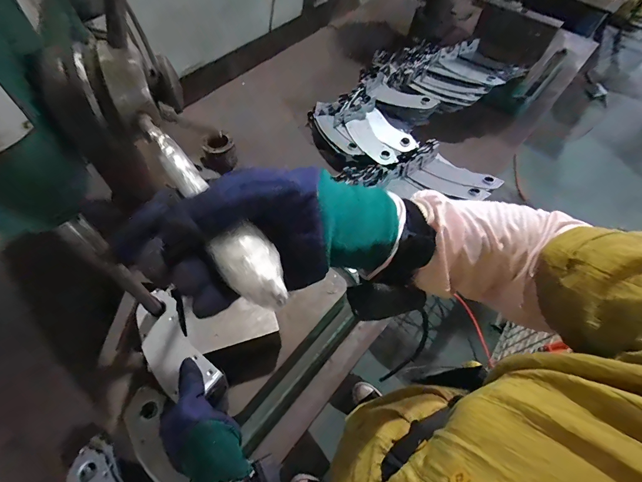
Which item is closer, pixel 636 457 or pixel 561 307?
pixel 636 457

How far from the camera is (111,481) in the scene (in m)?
0.483

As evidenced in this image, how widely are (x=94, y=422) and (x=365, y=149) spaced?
0.764m

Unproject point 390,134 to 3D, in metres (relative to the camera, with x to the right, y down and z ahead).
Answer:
(0.176, -0.269, 0.855)

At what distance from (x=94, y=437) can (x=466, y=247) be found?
60.6 centimetres

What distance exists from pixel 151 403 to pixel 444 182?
71.4cm

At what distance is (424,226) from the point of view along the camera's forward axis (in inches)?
10.79

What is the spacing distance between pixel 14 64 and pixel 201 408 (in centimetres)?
37.1

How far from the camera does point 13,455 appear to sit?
1.710ft

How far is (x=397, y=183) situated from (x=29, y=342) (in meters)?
0.779

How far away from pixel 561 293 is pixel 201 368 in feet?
1.372

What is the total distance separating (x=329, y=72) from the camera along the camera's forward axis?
1031 mm

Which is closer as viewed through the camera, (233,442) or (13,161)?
(13,161)

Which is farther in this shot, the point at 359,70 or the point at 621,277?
the point at 359,70

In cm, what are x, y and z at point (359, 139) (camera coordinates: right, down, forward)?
(9.7, -25.5, 85.1)

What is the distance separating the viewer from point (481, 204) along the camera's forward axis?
31.5cm

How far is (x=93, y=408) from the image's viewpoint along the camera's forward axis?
55.8cm

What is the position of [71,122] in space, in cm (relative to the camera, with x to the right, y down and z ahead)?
(-18.1, -8.6, 24.5)

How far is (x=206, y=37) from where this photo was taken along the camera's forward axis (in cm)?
118.6

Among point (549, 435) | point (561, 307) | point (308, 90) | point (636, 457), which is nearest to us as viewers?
point (636, 457)

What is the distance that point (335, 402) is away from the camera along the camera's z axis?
4.003 feet

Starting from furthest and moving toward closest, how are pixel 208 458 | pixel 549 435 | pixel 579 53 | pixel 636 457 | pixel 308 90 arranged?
pixel 579 53 → pixel 308 90 → pixel 208 458 → pixel 549 435 → pixel 636 457

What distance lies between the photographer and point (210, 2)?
1.204 meters
